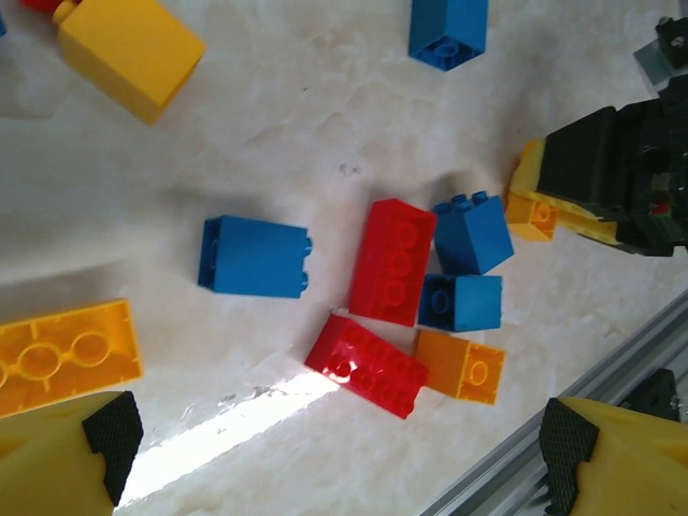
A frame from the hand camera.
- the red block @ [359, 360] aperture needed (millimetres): 30
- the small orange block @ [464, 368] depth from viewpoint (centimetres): 22.6
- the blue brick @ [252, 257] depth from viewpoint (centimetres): 17.5
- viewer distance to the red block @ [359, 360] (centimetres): 21.8
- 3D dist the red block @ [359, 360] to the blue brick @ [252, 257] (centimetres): 8.2
